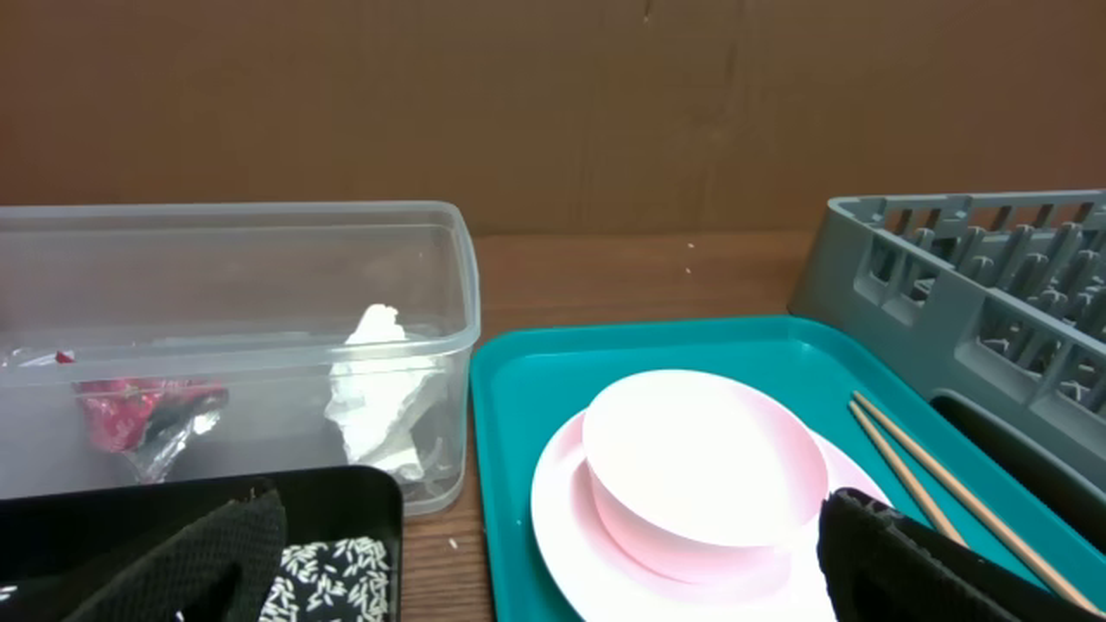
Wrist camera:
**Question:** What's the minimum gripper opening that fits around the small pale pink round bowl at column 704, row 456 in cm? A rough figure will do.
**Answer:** roughly 11 centimetres

